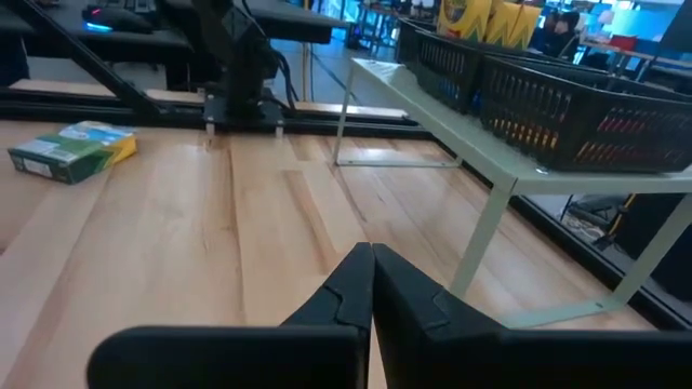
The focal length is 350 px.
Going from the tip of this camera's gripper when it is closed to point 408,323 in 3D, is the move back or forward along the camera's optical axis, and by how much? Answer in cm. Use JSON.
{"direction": "back", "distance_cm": 4.4}

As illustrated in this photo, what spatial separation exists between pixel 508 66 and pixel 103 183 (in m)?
0.415

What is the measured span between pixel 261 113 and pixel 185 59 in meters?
0.381

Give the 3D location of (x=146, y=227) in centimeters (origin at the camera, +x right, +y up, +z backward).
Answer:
(-19.0, -2.9, -33.7)

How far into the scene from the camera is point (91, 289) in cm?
26.7

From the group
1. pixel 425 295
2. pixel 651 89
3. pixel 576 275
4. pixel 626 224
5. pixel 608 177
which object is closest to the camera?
pixel 425 295

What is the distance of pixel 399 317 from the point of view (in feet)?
0.231

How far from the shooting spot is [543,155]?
0.756 ft

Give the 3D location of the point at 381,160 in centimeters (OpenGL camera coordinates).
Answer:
(6.2, 6.0, -56.9)

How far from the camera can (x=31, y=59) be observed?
69.5 cm

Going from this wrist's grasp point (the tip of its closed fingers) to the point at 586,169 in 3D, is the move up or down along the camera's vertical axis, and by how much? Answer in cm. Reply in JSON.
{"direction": "up", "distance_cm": 3.7}

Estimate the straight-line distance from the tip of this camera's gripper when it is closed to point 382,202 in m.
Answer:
0.351

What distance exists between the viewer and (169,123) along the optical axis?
53.3 cm

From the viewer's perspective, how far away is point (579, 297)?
0.362 m

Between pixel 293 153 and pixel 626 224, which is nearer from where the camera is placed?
pixel 293 153

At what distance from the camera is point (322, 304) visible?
67 mm

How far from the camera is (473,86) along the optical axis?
11.64 inches

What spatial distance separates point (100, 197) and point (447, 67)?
37.4cm

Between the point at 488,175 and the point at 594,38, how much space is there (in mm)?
4050

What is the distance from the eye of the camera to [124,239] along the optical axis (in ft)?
1.048

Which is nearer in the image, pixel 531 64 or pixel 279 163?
pixel 531 64

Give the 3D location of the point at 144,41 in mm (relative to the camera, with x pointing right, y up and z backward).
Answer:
(-433, 340, -756)

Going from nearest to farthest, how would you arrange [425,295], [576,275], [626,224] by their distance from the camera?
1. [425,295]
2. [576,275]
3. [626,224]

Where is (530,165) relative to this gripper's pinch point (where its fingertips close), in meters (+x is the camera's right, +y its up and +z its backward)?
(0.114, 0.040, -0.122)

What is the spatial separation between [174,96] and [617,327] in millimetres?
709

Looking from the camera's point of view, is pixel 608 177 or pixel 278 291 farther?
pixel 278 291

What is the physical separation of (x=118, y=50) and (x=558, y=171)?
34.01 inches
